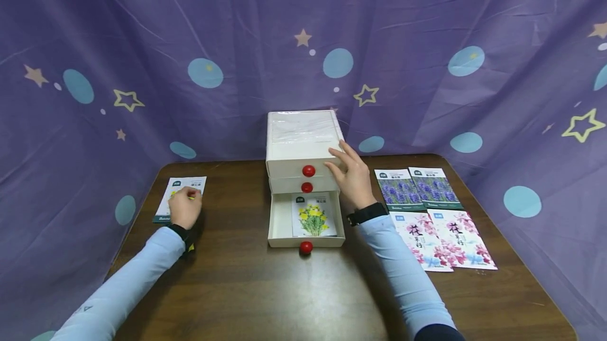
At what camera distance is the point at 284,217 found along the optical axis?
0.619 meters

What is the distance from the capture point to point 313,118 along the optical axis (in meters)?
0.592

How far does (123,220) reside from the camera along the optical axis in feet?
1.854

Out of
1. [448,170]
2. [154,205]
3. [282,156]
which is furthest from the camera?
[448,170]

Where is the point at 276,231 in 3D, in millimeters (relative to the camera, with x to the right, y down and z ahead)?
(-60, 180, 592)

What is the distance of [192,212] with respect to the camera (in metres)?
0.495

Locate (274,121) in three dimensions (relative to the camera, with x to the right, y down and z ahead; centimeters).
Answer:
(-6.3, -14.4, 58.2)

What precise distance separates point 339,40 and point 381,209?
40.3 cm

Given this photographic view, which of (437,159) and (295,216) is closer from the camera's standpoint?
(295,216)

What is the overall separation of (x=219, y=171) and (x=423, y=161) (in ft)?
2.347

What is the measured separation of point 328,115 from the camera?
0.599 meters

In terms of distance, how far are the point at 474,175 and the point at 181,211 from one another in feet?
3.015

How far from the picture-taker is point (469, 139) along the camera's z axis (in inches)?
28.00

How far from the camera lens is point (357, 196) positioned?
44.4cm

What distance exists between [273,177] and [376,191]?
0.337 m

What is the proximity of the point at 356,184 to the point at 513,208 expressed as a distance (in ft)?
1.500

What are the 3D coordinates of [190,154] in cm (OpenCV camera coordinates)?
(-37.2, -6.1, 75.9)

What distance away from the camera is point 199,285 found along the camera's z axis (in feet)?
1.660

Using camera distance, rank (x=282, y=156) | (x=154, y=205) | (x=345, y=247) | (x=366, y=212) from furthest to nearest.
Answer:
(x=154, y=205) → (x=345, y=247) → (x=282, y=156) → (x=366, y=212)

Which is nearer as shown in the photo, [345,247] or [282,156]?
[282,156]

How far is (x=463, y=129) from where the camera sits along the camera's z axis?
689mm

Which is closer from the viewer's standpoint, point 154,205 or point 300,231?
point 300,231

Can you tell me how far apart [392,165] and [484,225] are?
1.012 feet
